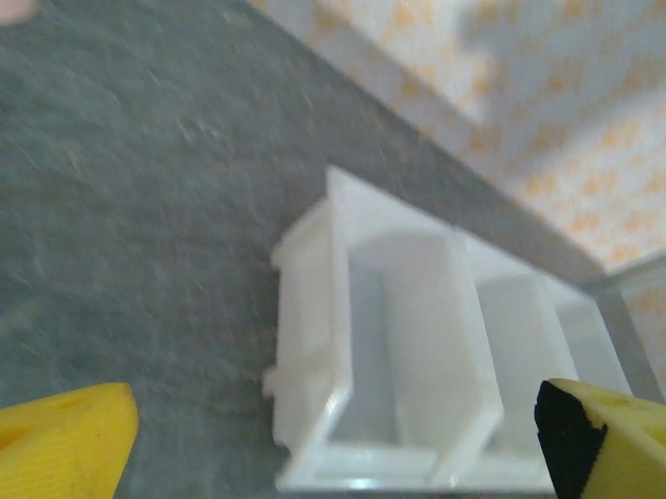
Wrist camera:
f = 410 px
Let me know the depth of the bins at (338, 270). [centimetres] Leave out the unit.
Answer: 22.5
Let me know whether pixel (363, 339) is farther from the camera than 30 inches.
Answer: No
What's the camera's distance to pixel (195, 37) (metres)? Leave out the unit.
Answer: 0.365
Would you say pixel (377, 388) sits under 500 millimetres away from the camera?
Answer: Yes
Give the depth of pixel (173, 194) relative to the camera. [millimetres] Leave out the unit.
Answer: 276
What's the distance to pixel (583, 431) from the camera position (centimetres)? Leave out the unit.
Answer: 7.6
